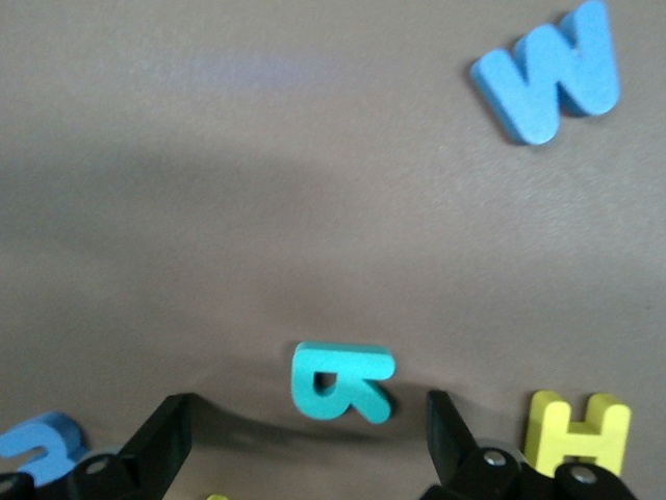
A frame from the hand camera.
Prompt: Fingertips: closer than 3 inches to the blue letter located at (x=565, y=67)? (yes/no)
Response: No.

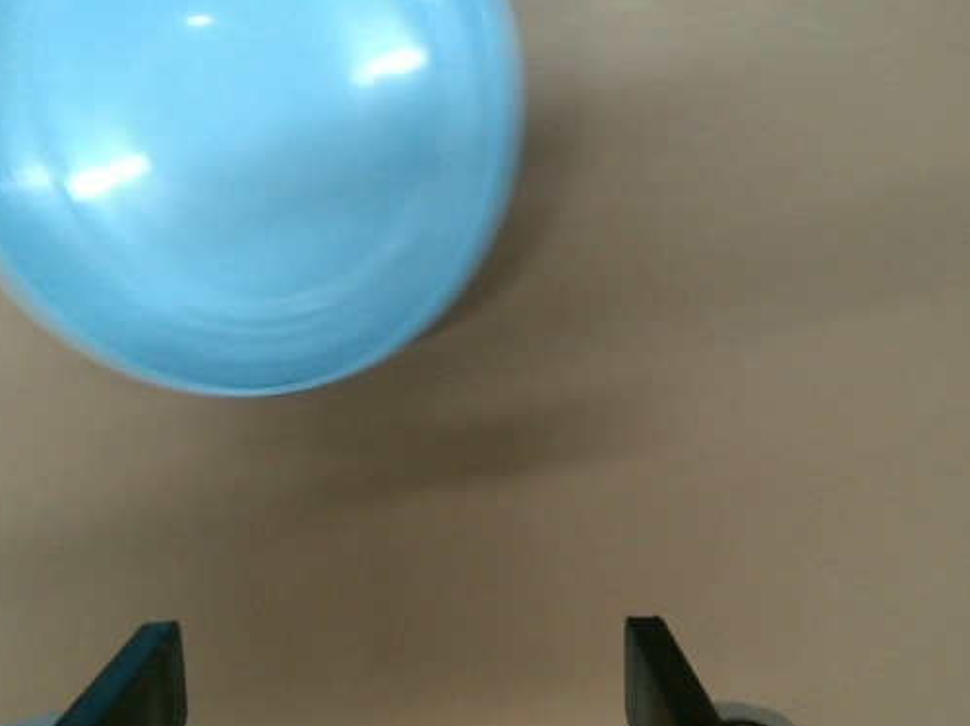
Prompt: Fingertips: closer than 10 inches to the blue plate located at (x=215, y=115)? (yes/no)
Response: Yes.

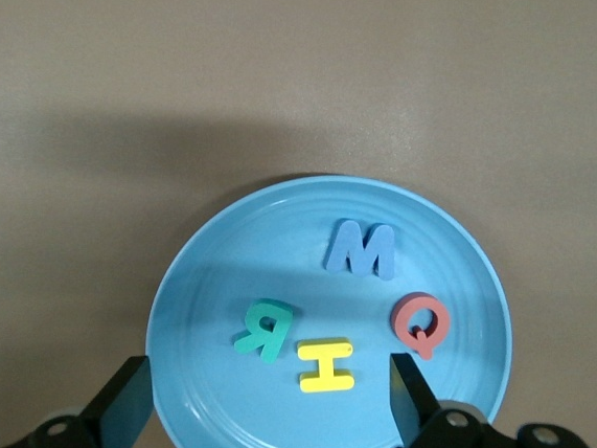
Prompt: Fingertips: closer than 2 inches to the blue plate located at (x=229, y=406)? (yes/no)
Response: No.

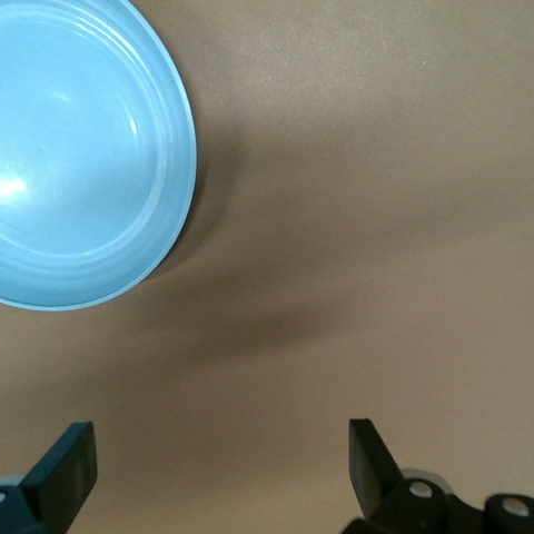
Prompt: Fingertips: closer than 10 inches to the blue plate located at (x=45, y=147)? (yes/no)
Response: Yes.

